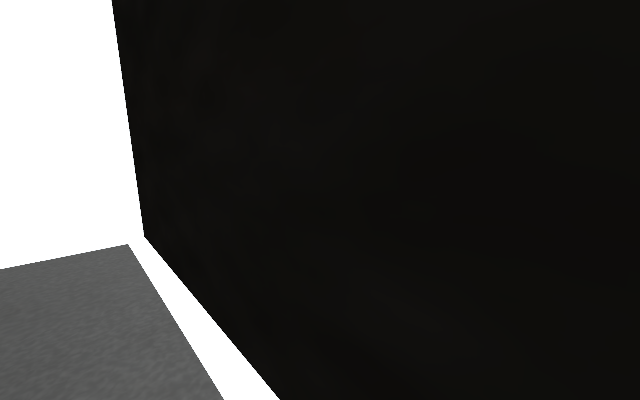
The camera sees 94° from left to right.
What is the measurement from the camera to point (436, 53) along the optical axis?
70.8 cm

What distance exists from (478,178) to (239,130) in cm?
121.5

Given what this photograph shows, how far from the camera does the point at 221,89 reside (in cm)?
165.2

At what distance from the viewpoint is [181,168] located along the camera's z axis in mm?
2458

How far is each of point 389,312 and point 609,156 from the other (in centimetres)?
66.4

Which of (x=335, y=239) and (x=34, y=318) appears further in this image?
(x=34, y=318)

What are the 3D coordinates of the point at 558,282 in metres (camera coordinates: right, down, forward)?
(0.468, 0.162, 0.587)

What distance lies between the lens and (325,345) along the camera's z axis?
4.031 feet

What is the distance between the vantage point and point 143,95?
3155mm

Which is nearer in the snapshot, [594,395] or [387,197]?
[594,395]

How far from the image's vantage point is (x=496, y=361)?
0.701 metres

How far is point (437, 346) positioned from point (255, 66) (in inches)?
50.64

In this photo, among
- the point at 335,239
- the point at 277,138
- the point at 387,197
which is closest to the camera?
the point at 387,197

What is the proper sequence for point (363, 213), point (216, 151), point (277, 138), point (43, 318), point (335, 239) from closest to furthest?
1. point (363, 213)
2. point (335, 239)
3. point (277, 138)
4. point (216, 151)
5. point (43, 318)

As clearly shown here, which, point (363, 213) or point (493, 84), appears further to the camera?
point (363, 213)

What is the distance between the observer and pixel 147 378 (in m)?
1.685

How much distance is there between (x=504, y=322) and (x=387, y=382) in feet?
1.606

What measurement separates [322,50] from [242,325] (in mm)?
1663

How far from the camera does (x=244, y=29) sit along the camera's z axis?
1372mm

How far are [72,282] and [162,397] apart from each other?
6.605ft

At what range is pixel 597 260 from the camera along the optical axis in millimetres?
537

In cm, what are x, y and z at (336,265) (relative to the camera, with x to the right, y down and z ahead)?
(6.1, 24.2, 110.2)

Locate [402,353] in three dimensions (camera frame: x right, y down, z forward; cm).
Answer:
(25.4, 47.2, 91.8)
